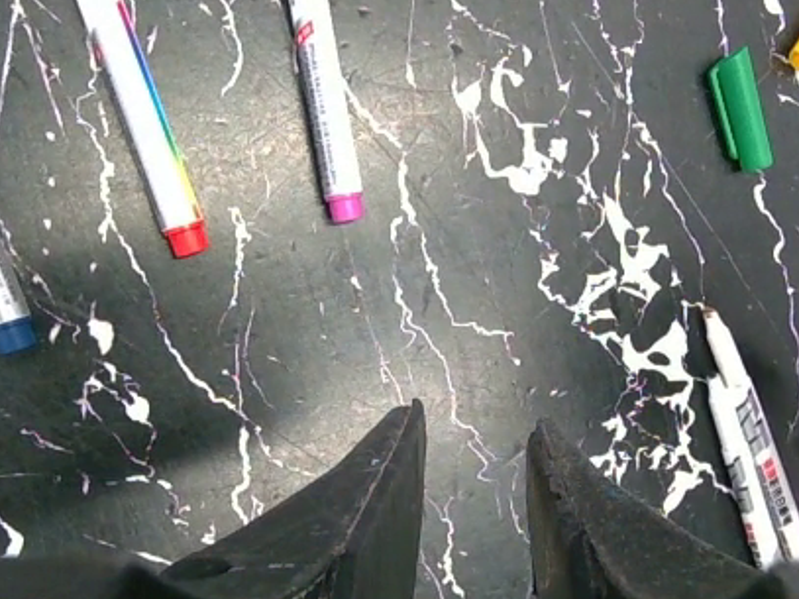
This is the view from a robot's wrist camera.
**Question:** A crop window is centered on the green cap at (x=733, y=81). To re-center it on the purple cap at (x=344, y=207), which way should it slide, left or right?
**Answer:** left

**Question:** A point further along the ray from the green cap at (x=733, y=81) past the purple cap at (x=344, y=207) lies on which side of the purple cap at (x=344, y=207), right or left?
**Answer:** left

